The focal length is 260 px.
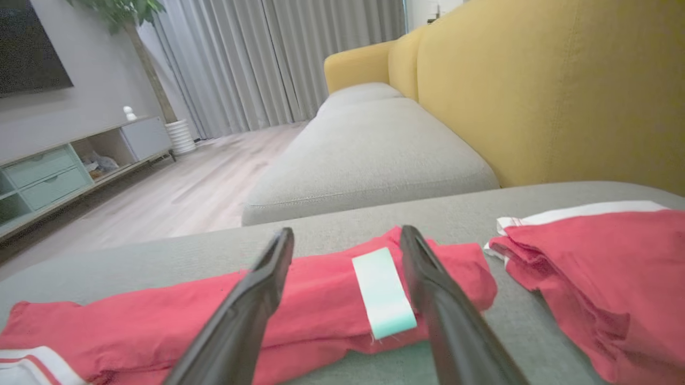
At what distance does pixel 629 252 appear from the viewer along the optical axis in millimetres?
167

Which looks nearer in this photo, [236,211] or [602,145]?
[602,145]

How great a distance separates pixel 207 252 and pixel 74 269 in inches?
9.10

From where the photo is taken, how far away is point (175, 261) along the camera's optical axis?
0.34 meters

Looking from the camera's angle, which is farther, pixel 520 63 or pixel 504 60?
pixel 504 60

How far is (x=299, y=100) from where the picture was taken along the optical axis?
341.2 cm

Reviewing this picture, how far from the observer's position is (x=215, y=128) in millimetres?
3615

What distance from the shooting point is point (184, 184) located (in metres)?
1.97

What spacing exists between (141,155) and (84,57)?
100.6cm

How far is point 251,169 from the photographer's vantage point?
1964 millimetres

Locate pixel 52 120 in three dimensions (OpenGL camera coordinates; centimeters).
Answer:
(-224.0, 72.1, -191.2)

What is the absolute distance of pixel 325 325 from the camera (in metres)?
0.16

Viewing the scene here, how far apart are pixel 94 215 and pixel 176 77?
7.874ft

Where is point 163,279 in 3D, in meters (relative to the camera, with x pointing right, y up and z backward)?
(-0.205, -0.076, -0.298)

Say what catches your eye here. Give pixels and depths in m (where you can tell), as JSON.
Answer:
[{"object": "white ribbed pot", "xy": [179, 136], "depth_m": 2.883}, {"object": "plant", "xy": [128, 11]}]

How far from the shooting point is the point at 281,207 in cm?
54.4

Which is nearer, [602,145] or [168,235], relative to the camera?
[602,145]

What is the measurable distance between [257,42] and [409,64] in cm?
250.2
